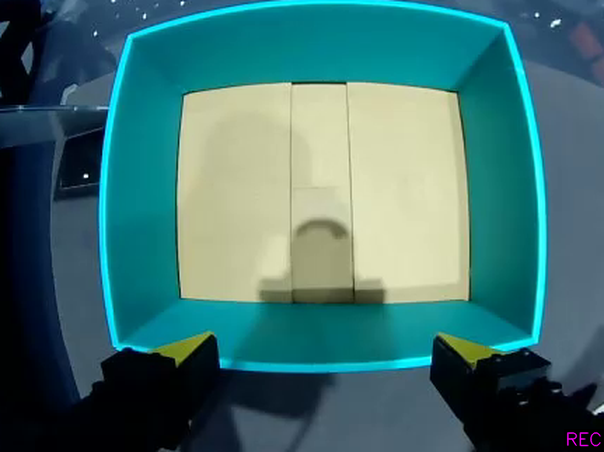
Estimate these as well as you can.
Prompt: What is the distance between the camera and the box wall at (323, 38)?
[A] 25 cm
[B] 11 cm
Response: A

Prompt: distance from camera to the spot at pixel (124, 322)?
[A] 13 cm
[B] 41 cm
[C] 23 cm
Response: C

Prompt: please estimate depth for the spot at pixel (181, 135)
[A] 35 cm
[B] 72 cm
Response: A

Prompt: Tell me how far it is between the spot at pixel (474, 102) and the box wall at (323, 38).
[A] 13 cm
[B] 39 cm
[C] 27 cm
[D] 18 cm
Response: D

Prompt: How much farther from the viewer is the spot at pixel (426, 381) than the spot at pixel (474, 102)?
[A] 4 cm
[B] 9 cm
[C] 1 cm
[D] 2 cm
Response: A

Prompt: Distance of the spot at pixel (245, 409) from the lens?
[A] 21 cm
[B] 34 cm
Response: B

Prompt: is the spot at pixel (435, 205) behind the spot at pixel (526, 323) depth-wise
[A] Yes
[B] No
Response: A

